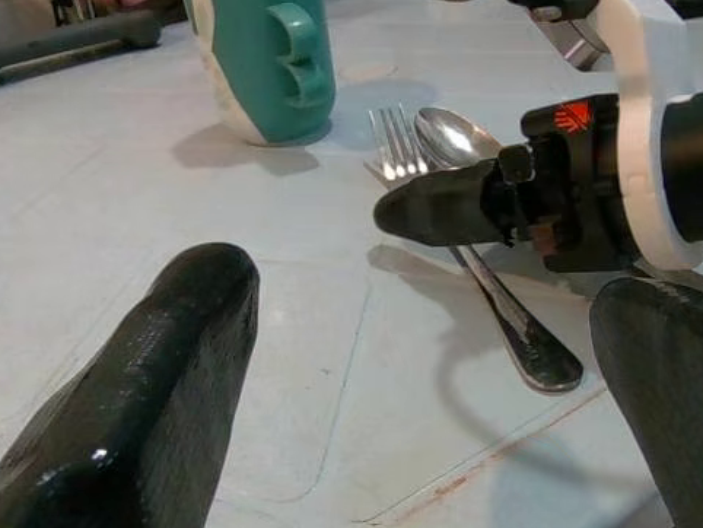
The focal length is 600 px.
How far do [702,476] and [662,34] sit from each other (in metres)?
0.153

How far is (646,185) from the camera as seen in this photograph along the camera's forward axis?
0.565ft

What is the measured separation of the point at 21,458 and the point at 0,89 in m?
0.644

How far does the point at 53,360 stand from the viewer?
23.6cm

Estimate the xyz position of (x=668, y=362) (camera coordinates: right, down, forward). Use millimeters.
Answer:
(44, 14, 78)

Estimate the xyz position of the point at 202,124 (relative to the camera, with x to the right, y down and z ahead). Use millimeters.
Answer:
(-107, -101, 431)

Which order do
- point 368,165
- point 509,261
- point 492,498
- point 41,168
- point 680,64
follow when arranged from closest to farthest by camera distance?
point 492,498 → point 680,64 → point 509,261 → point 368,165 → point 41,168

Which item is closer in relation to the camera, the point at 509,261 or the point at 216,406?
the point at 216,406

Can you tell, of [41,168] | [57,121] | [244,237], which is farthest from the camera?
[57,121]

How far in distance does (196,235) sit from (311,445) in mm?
148

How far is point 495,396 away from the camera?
19.0 cm

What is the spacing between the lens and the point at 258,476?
17.8 cm

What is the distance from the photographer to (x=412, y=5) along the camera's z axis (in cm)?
69.5

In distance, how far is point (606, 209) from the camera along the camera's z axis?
0.620ft

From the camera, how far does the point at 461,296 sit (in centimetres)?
23.2

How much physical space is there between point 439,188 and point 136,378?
0.578ft

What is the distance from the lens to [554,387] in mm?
188

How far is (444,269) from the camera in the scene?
248 mm

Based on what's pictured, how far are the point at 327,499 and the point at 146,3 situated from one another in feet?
2.398

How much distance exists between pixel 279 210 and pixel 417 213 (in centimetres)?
9.6

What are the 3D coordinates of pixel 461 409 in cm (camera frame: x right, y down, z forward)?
(3.6, 4.6, 18.8)

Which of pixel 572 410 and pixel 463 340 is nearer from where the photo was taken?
pixel 572 410

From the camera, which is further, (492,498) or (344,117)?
(344,117)
